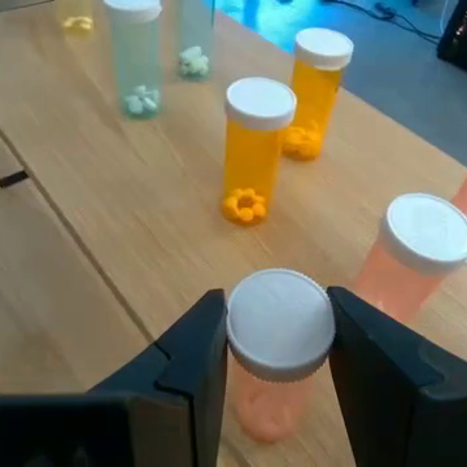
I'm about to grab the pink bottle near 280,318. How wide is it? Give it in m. Probably around 0.020 m.
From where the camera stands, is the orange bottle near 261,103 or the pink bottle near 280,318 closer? The pink bottle is closer to the camera.
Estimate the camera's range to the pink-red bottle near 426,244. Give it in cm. I'd say 13.4 cm.
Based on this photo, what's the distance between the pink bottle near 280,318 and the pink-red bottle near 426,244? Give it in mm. I get 64 mm.
